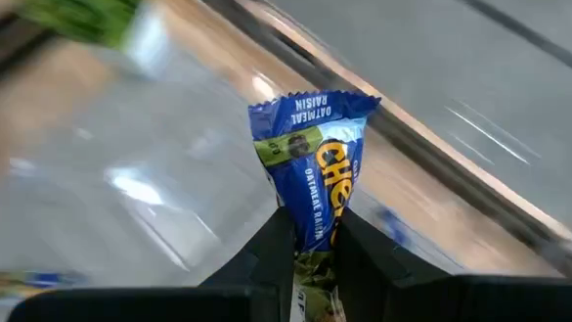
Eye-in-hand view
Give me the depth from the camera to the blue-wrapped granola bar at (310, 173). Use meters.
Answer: 0.090 meters
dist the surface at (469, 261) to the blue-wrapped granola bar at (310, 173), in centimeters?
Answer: 30.8 centimeters
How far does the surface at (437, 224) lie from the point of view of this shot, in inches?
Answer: 13.1 inches
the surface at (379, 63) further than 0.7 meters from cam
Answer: yes
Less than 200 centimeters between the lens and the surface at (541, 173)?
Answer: yes
